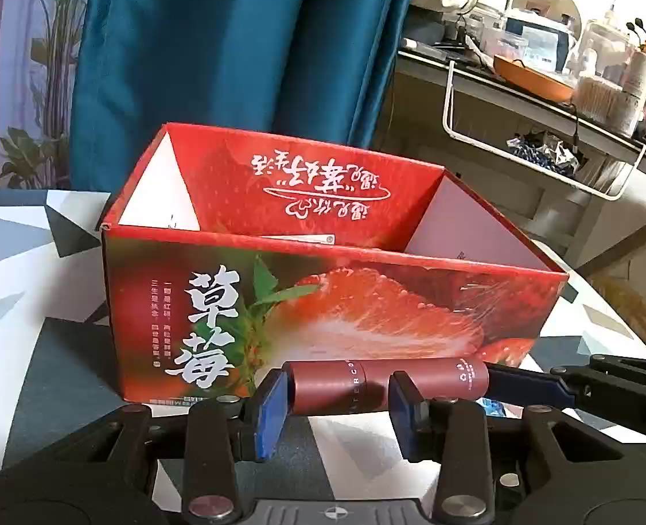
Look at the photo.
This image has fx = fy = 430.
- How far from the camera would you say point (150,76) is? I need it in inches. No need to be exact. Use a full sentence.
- Point (150,76) is at a depth of 17 in.
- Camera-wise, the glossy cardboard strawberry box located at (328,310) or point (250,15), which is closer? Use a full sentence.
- Of the glossy cardboard strawberry box located at (328,310) and point (250,15), the shallower in depth is the glossy cardboard strawberry box located at (328,310).
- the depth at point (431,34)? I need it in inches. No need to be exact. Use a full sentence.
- Measured from the camera, point (431,34) is 27 in away.
